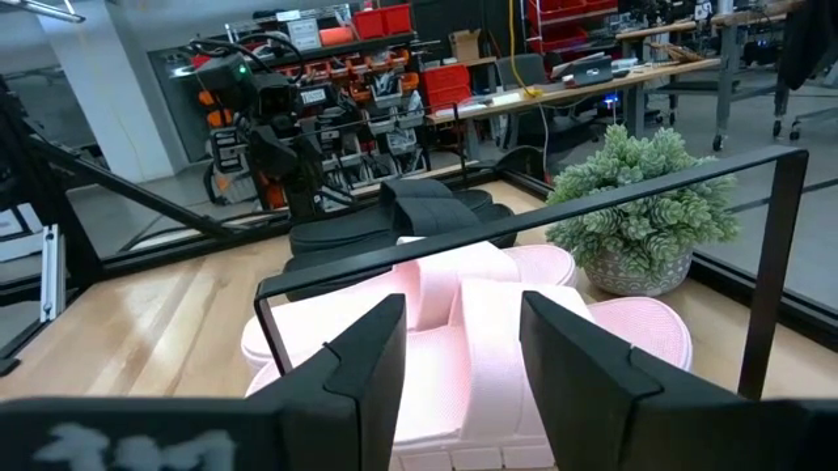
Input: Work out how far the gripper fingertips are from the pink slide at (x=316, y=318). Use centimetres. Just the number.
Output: 22.0
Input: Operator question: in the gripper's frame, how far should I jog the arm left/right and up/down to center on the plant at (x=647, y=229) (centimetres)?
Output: 15.4 to the right, 4.7 down
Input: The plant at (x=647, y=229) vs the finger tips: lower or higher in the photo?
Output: higher
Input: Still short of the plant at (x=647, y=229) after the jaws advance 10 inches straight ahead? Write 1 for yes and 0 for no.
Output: 0
